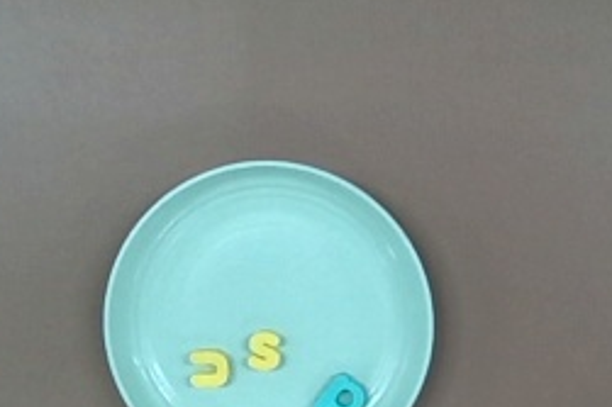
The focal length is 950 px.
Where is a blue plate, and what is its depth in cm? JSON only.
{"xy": [259, 249], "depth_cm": 58.3}
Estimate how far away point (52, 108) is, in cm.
58.1
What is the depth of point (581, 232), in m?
0.583
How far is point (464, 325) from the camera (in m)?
0.592
